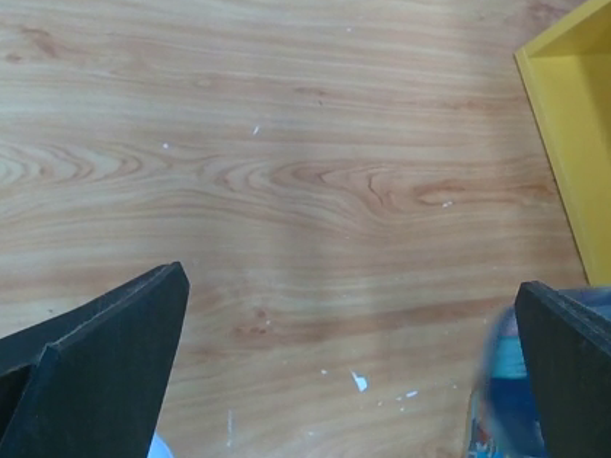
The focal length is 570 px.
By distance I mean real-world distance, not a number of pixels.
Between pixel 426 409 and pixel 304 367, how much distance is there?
0.10m

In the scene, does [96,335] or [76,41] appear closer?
[96,335]

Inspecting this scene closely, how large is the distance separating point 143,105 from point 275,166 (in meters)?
0.10

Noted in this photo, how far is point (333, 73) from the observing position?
443 mm

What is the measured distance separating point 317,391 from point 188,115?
0.21 m

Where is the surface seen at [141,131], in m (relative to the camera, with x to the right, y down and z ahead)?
(-0.106, -0.064, 0.377)

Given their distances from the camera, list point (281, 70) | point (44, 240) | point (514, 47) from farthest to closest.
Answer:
point (514, 47), point (281, 70), point (44, 240)

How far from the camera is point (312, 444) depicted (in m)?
0.37

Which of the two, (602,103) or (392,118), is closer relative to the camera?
(392,118)

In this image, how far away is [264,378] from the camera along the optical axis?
1.219 feet

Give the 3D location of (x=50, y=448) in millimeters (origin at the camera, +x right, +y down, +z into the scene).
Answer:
(-38, 33, 88)

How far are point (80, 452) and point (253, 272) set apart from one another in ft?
0.94

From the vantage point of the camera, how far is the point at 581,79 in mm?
532

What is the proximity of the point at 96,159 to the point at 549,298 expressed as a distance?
1.012 ft

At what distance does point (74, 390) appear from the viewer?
3.74 inches

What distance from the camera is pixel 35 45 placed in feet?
1.20

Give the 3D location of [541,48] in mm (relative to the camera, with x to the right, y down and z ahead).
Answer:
(215, -164, 495)

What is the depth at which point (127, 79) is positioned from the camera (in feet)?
1.25

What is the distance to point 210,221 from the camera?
38.2 cm

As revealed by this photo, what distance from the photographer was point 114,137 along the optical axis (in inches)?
14.58

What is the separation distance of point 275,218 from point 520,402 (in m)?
0.23

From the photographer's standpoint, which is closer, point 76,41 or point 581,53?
point 76,41

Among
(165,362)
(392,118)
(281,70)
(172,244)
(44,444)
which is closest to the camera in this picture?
(44,444)
